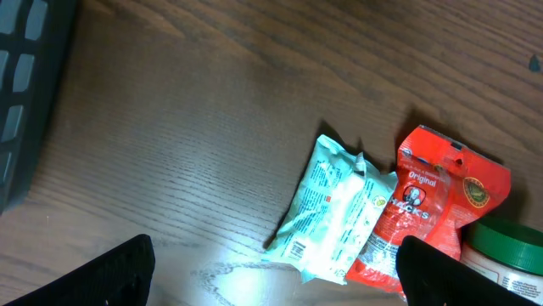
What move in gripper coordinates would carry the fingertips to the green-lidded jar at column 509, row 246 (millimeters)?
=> The TCP reaches the green-lidded jar at column 509, row 246 after a tool-frame translation of 195 mm right, 96 mm down and 98 mm forward.
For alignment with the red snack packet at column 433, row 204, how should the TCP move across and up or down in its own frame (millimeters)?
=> The sideways and vertical offset from the gripper's axis to the red snack packet at column 433, row 204 is 136 mm right and 69 mm down.
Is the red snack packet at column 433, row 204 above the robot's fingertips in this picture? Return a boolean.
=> True.
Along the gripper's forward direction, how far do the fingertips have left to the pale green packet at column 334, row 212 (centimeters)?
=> 12.3 cm.
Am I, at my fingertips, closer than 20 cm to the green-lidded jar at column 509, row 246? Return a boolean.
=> false
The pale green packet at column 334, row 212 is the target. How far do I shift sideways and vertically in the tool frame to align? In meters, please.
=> The sideways and vertical offset from the gripper's axis to the pale green packet at column 334, row 212 is 0.054 m right and 0.080 m down.
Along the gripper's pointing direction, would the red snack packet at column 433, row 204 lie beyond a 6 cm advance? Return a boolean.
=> true
